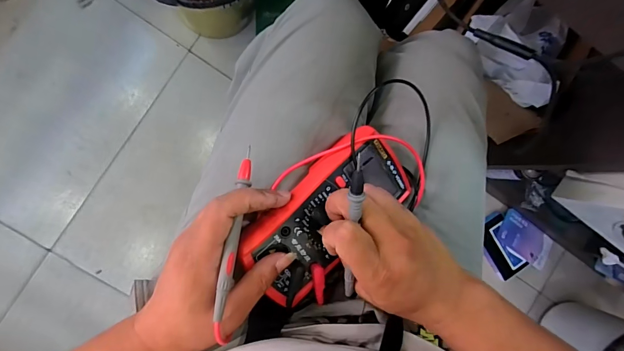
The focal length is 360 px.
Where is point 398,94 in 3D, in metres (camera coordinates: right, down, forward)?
(0.099, -0.093, 0.412)

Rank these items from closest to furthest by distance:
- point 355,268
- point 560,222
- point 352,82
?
point 355,268 < point 352,82 < point 560,222

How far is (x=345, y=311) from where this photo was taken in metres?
0.339

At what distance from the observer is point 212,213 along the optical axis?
0.273 metres

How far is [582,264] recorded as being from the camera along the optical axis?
39.35 inches

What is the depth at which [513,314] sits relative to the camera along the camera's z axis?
0.302m

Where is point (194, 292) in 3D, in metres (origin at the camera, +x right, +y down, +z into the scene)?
(-0.089, 0.089, 0.273)

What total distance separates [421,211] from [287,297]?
6.48 inches

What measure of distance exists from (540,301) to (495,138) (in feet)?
1.870

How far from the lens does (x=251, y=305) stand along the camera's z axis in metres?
0.290

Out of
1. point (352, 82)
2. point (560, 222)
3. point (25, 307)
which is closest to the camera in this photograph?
point (352, 82)

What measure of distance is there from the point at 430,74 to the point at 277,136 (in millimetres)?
185

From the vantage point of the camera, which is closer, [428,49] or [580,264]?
[428,49]

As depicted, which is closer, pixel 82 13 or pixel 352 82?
pixel 352 82

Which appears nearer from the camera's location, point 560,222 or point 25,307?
point 25,307

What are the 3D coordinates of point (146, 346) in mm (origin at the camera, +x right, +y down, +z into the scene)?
(-128, 132, 280)

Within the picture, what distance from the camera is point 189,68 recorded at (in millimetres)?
903

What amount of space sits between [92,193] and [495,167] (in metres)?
0.967

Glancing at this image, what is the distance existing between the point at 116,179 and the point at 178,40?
0.378 meters

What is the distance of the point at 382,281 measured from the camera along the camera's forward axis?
0.895ft

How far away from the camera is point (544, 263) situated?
1013mm

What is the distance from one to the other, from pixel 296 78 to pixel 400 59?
13.9cm

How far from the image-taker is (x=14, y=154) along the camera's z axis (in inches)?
33.40
